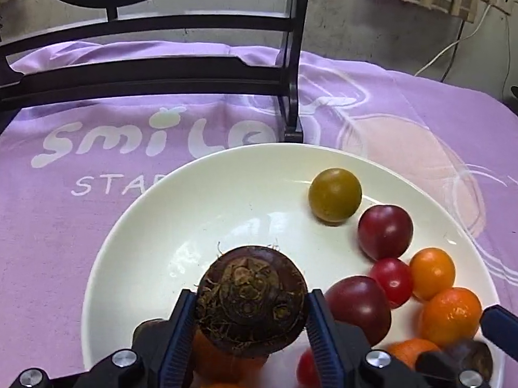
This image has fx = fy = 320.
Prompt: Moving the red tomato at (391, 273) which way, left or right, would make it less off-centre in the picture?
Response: left

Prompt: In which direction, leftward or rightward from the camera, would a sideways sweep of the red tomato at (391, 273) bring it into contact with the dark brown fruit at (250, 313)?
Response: leftward

